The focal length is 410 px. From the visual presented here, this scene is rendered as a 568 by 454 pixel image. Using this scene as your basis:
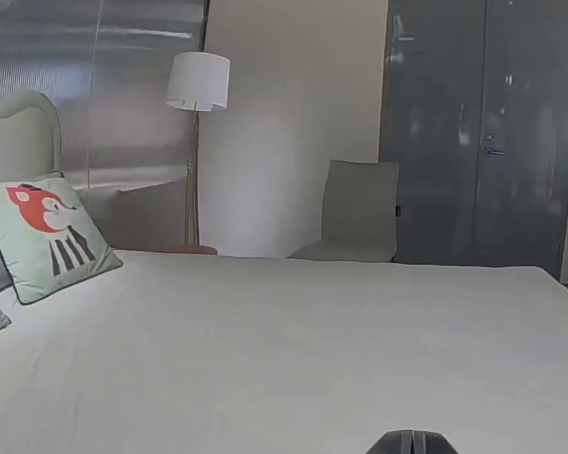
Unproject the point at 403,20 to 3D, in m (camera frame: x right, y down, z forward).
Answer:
(0.750, -1.495, 2.607)

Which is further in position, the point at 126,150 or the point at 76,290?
the point at 126,150

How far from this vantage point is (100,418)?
20.61 inches

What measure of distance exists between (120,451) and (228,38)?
3.02 meters

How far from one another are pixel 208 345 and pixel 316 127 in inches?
91.26

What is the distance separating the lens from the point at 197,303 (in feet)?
3.27

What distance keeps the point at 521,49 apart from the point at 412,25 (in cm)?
81.2

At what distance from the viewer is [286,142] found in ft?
9.56

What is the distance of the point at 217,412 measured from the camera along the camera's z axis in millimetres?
538

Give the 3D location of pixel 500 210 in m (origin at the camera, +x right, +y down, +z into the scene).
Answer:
(1.530, -0.140, 2.617)

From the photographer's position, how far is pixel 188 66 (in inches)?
87.22

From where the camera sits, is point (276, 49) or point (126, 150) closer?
point (126, 150)

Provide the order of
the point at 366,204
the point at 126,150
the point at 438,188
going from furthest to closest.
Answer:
the point at 438,188 > the point at 126,150 > the point at 366,204

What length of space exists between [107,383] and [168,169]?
7.503ft

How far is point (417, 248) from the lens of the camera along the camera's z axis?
9.223 ft

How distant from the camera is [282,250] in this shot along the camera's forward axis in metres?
3.01

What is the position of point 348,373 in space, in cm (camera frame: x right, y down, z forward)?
(9.6, 23.6, 62.6)

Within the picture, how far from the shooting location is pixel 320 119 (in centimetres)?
284.4

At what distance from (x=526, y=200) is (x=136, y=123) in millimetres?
2669

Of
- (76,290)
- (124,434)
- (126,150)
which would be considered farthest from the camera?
(126,150)

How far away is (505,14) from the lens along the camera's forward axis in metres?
2.40

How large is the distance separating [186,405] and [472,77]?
2.78 meters

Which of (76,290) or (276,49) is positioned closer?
(76,290)
